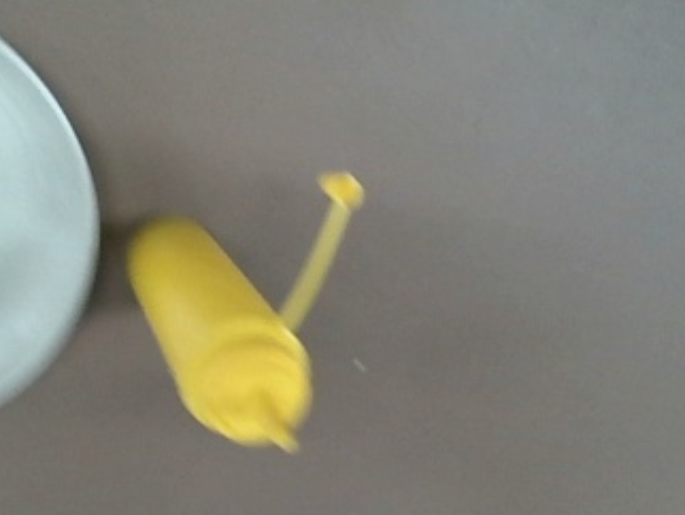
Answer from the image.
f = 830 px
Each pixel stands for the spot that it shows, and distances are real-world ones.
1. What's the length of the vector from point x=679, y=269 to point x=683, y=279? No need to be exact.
0.01 m.
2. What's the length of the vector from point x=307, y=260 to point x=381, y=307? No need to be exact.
0.06 m.
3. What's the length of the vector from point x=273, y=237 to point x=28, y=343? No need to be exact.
0.13 m.
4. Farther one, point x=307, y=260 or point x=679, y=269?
Point x=679, y=269.
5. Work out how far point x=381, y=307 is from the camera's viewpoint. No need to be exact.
0.47 m.
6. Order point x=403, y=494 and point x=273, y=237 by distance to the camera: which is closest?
Point x=273, y=237.
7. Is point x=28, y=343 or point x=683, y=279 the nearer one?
Point x=28, y=343.
